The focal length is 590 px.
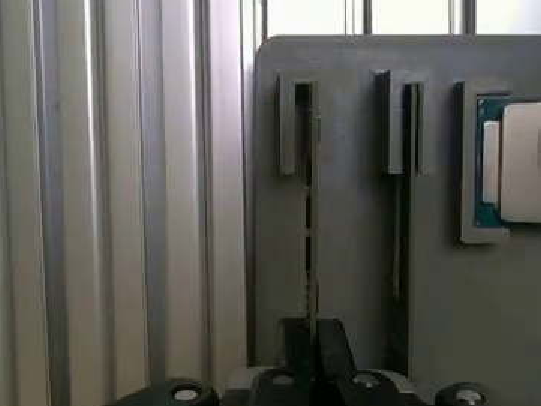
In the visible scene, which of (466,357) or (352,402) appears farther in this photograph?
(466,357)

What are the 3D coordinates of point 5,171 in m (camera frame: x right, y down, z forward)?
(-0.104, -0.012, 0.229)

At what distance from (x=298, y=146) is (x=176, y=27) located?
0.068m

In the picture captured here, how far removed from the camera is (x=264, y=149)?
22.1 centimetres

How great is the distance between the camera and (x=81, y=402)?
23.6cm

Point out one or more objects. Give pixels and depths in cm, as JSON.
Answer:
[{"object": "gray tray", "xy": [531, 315], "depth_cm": 22.4}, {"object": "ram", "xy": [306, 210], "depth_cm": 22.0}]

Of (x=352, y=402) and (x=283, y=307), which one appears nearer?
(x=352, y=402)

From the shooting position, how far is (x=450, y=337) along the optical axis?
225mm

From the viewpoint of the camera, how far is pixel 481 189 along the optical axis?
207 mm

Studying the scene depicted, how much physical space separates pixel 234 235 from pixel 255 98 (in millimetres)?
54

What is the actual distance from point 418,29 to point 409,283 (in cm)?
9.5

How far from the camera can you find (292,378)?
115 millimetres

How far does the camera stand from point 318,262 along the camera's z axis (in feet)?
0.729

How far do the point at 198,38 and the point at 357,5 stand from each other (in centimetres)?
6.2

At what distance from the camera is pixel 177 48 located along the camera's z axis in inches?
8.80

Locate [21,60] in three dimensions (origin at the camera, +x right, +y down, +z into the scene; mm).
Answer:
(-97, -55, 224)

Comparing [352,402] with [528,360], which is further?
[528,360]

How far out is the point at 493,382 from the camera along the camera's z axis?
0.744ft
